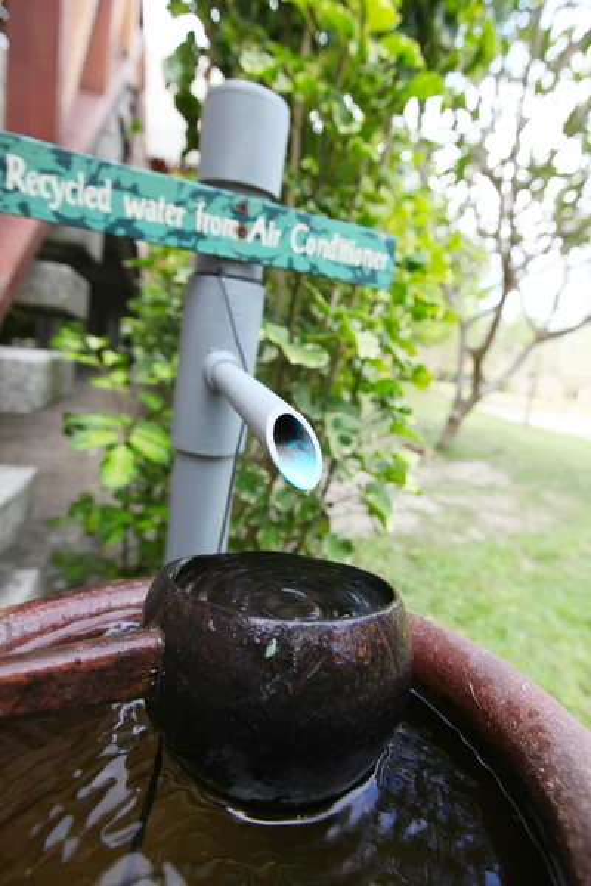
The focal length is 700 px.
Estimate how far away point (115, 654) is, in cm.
33.7
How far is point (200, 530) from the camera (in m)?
0.59
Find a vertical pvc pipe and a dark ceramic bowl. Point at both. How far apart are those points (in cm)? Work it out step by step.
Vertical pvc pipe: pixel (207, 319), depth ≈ 56.3 cm
Dark ceramic bowl: pixel (278, 680), depth ≈ 33.3 cm
Gap across the image ≈ 22.3 cm
Depth gap = 56.3 - 33.3 = 23.0 cm
Total distance = sqrt(gap across the image^2 + depth gap^2) = sqrt(22.3^2 + 23.0^2) = 32.0 cm
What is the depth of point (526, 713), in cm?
38.1
